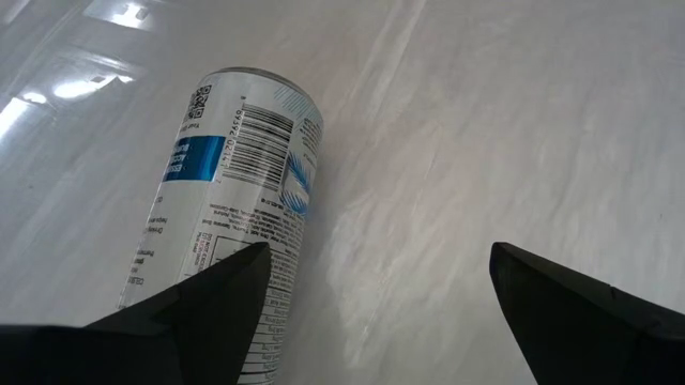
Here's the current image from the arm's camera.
Q: Work out how far the point at (346, 99) is from the camera's viewpoint. [meters]
A: Depth: 0.183 m.
Q: Is the separation between the point at (268, 248) and the camera under 0.062 m?
A: no
Q: Which of the point at (100, 116) or the blue label at (195, 158) is the shorter distance from the camera?
A: The blue label at (195, 158) is closer to the camera.
Q: Camera distance of the point at (203, 188) in meters?
A: 0.104 m or so.
